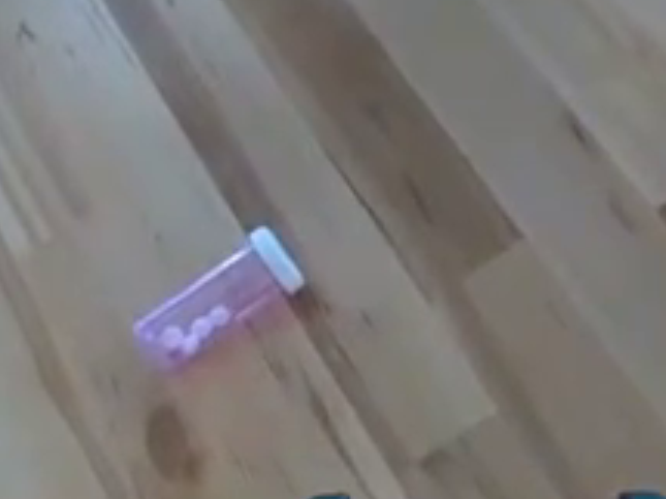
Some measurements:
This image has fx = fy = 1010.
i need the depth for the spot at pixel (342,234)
39.1 centimetres

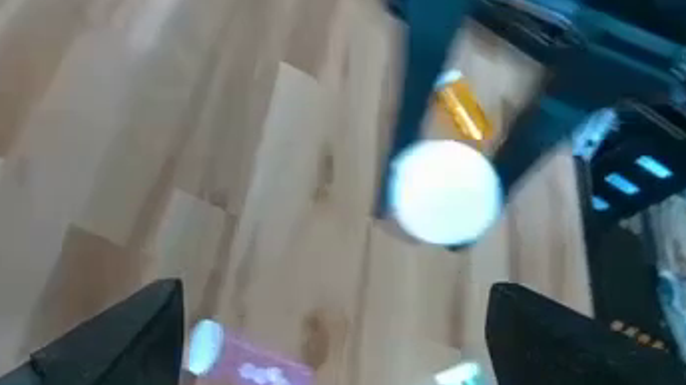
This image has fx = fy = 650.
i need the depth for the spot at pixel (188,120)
39.4 centimetres

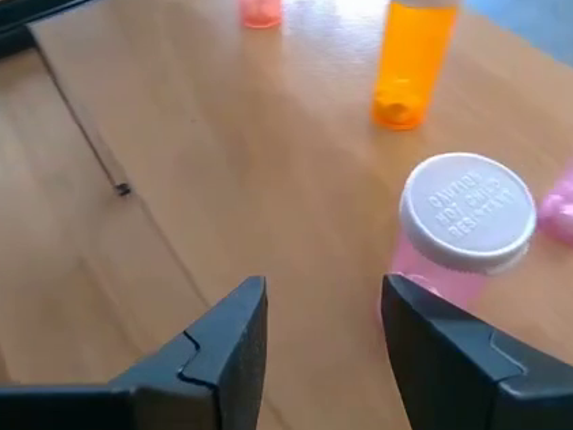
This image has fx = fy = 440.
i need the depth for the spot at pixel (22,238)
33.3 centimetres

